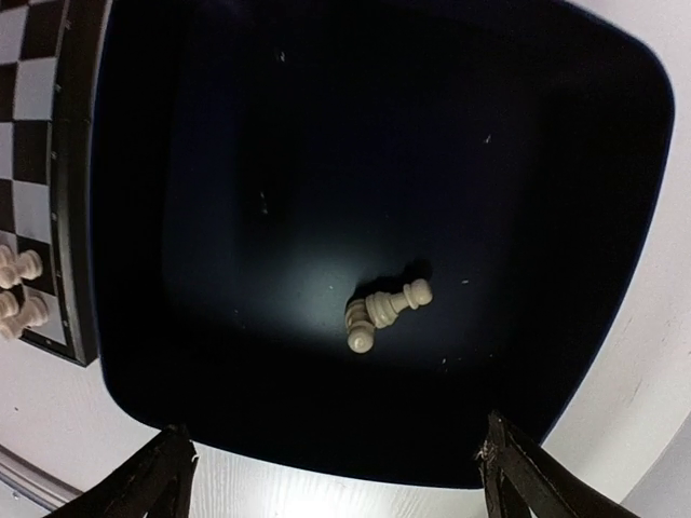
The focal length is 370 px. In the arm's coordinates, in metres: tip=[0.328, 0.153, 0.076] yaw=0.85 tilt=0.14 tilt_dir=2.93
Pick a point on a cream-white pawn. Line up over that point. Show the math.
Cream-white pawn: at (384, 307)
Going straight down, the gripper lands at: (344, 337)
Offset right in the image ≈ 0.017 m
Offset up in the image ≈ 0.010 m
Image right, in the arm's axes = (cos(yaw), sin(yaw)) = (cos(0.85), sin(0.85)) = (0.660, 0.751)
Image up, in the arm's axes = (-sin(yaw), cos(yaw)) = (-0.751, 0.660)
Move = offset right × image right + offset up × image up = 0.017 × (0.660, 0.751) + 0.010 × (-0.751, 0.660) = (0.004, 0.019) m
New position = tip + move = (0.328, 0.153) + (0.004, 0.019) = (0.332, 0.172) m
Distance to move = √(0.004² + 0.019²) = 0.019 m
Lined up before the move (within 0.02 m)? 0.019 < 0.02, so yes
